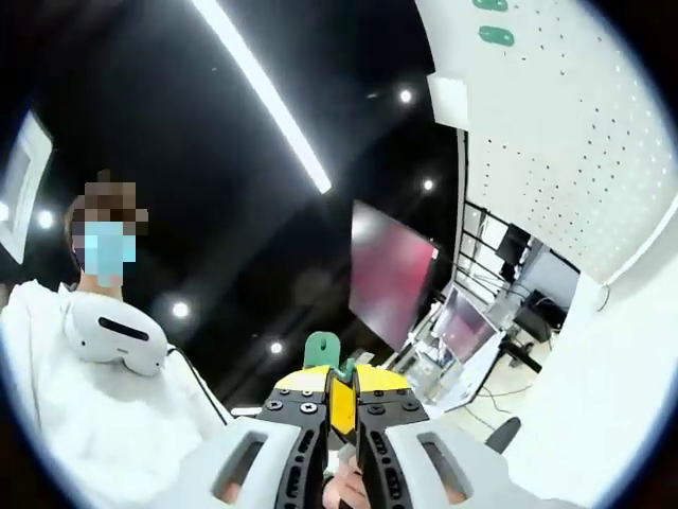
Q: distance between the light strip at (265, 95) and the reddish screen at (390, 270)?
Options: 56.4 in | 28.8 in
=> 56.4 in
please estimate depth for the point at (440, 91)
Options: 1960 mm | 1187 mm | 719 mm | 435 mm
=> 1960 mm
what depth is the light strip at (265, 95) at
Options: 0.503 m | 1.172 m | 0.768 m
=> 1.172 m
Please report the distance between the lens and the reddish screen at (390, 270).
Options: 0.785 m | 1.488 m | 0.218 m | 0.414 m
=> 0.785 m
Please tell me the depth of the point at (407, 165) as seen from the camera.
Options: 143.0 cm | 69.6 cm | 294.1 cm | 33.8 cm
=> 294.1 cm
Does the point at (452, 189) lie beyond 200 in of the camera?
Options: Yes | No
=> No
